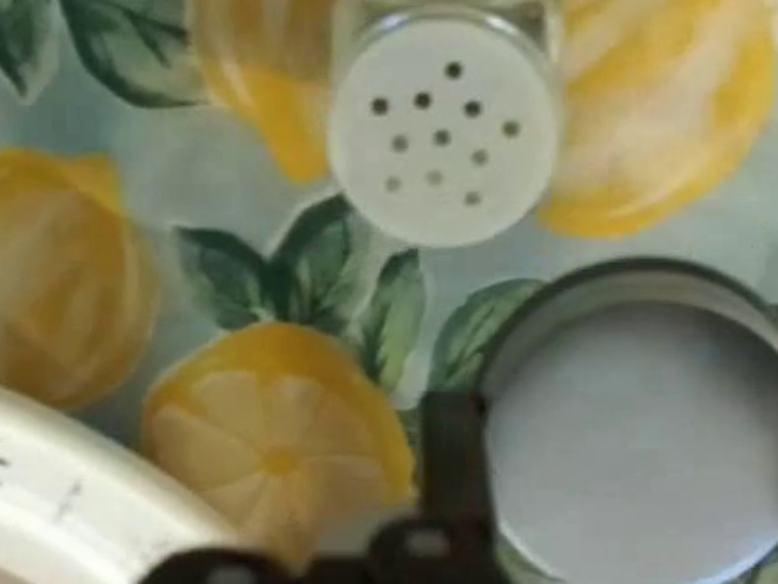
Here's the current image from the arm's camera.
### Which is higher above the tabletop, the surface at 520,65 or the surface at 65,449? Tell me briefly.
The one that's higher is the surface at 520,65.

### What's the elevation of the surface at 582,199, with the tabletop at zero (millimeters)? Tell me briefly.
The surface at 582,199 is 0 mm above the tabletop.

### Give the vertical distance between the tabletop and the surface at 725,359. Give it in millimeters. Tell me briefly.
Relative to the tabletop, the height of the surface at 725,359 is 167 mm.

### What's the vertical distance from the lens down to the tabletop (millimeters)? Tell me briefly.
The camera is 319 mm above the tabletop.

